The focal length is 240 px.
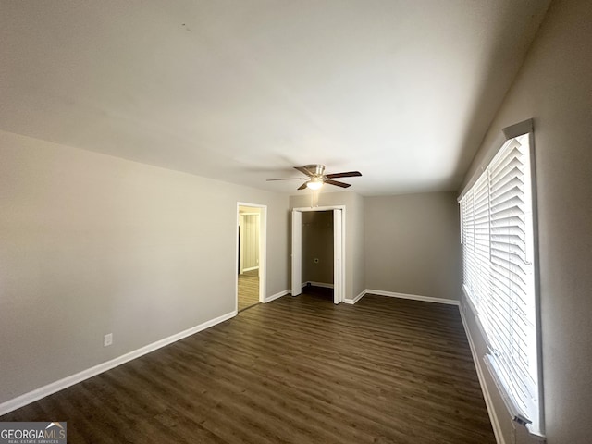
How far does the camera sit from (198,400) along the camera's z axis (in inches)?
85.7

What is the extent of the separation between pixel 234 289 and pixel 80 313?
2206 mm

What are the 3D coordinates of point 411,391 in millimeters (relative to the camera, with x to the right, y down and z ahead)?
(1119, 1649, 2301)

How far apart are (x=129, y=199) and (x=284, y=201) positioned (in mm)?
3268

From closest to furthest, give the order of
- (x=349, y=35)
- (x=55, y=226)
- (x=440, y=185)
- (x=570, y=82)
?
(x=570, y=82) < (x=349, y=35) < (x=55, y=226) < (x=440, y=185)

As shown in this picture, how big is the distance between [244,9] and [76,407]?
10.5 ft

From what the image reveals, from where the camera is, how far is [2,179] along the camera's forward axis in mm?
2008

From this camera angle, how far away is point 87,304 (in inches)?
98.4

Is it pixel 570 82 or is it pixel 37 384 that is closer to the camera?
pixel 570 82

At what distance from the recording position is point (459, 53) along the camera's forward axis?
1122 millimetres

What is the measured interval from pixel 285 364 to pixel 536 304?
245cm

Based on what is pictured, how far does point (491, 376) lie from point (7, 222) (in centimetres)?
417

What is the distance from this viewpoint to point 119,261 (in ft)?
9.06

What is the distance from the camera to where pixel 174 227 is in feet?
11.0

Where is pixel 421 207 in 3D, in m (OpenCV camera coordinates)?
(2.78, -0.32, 5.26)

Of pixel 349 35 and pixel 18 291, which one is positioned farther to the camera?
pixel 18 291

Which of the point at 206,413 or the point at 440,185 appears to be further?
the point at 440,185

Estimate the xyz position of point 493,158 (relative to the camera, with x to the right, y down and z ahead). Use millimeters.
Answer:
(1360, -436, 1631)

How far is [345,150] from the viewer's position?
97.3 inches

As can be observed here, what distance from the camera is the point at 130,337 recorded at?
9.37 feet

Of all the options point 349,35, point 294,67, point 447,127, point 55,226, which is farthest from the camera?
point 55,226

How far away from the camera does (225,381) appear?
2.44 metres

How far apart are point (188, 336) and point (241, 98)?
3398 mm
